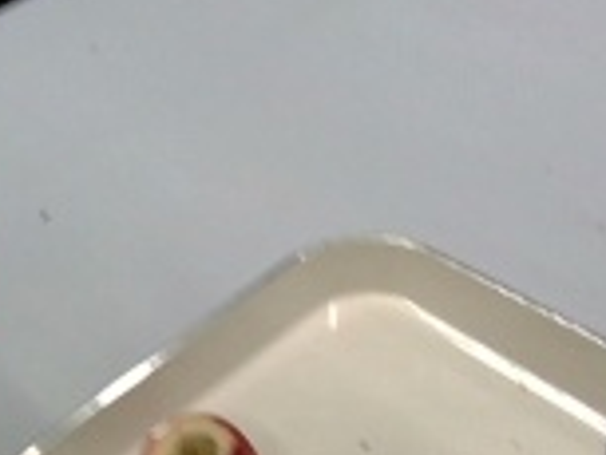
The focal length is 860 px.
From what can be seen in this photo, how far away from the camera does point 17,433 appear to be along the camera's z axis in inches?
9.87

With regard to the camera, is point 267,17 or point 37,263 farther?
point 267,17

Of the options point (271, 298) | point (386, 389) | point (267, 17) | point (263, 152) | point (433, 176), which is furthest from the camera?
point (267, 17)

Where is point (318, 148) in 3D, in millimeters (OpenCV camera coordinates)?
(5, -30, 339)

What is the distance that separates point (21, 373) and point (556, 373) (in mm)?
163

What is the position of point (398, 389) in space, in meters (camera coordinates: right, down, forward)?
(0.026, 0.045, 0.238)

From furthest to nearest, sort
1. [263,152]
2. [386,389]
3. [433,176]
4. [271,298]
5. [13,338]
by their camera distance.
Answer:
1. [263,152]
2. [433,176]
3. [13,338]
4. [271,298]
5. [386,389]

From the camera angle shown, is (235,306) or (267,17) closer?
(235,306)

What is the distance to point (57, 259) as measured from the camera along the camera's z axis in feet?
1.03

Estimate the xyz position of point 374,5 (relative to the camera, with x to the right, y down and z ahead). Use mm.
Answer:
(32, -103, 423)

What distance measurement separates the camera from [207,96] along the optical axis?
0.39 metres

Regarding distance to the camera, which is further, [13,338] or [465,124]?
[465,124]

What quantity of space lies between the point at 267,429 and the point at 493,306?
0.07 meters

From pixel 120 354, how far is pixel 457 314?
0.10 meters

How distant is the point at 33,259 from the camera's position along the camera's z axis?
317mm

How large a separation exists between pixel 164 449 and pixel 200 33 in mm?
273

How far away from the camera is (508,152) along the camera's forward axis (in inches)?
12.44

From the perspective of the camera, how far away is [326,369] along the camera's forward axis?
0.815 ft

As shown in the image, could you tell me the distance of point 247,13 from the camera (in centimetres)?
44.2

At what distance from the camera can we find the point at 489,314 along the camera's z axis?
241 mm

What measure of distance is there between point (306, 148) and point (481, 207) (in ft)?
0.25

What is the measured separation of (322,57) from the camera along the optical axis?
1.294 ft

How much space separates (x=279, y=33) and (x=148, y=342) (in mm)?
199
